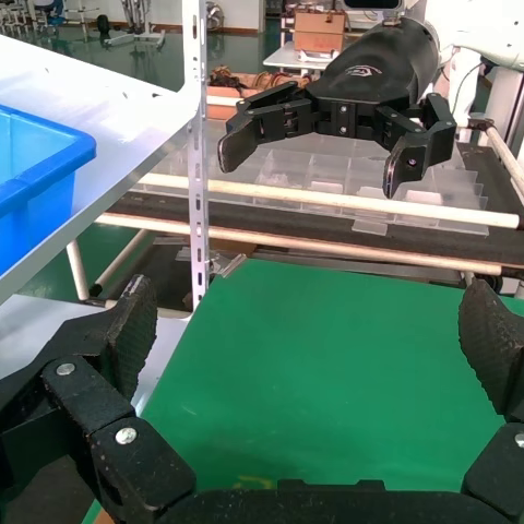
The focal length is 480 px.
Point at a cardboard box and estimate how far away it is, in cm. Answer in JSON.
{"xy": [317, 26], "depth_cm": 308.6}
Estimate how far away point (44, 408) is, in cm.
10.2
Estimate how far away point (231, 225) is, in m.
1.024
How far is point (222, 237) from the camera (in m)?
1.028
